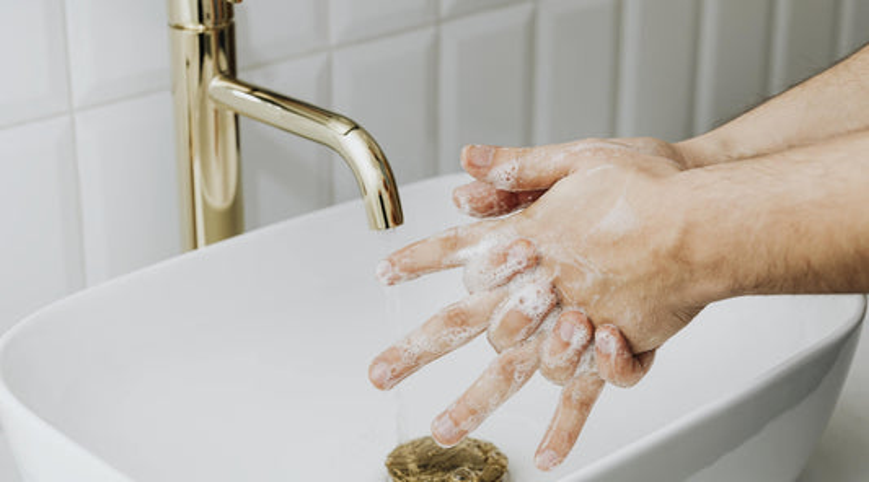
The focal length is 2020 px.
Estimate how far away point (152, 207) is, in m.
1.161
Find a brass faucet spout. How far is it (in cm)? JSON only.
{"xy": [322, 134], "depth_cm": 101.6}
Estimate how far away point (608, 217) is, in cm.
97.6
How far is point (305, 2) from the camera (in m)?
1.210
